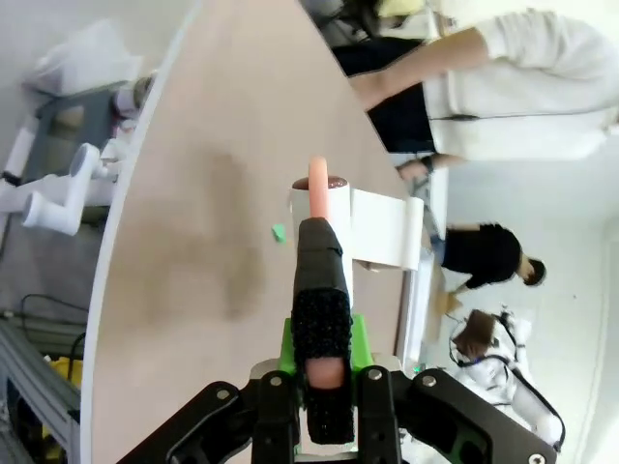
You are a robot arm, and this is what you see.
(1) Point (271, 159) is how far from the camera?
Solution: Estimated at 316 millimetres.
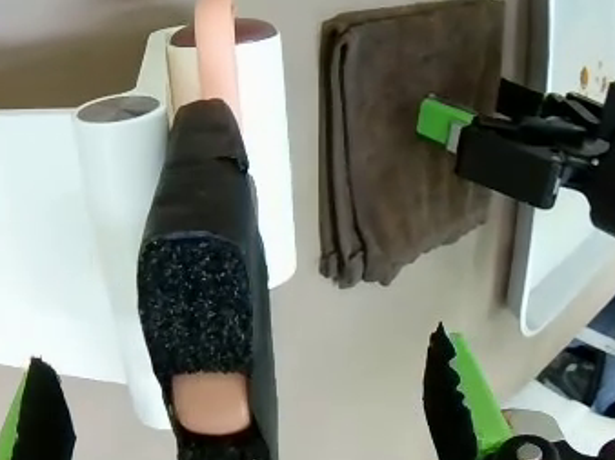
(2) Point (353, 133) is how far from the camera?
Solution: Estimated at 359 millimetres.
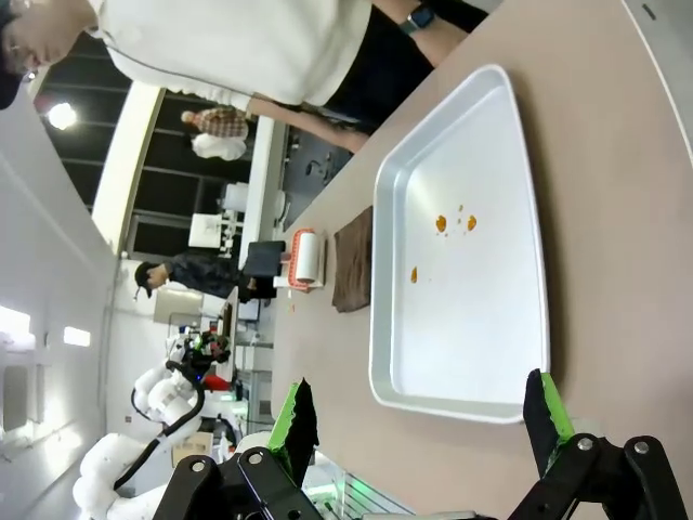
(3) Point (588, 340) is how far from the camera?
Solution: Estimated at 251 millimetres.
